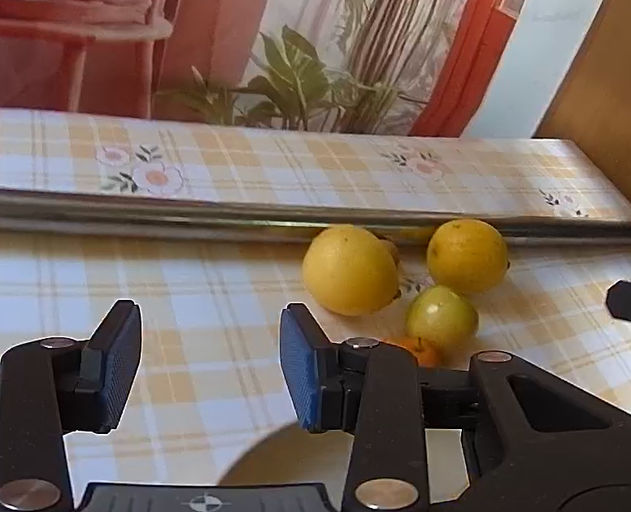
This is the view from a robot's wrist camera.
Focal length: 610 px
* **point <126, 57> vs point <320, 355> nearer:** point <320, 355>
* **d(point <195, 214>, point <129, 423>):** 5.8 inches
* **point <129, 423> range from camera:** 11.5 inches
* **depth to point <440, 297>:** 15.1 inches
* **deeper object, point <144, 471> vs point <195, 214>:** point <195, 214>
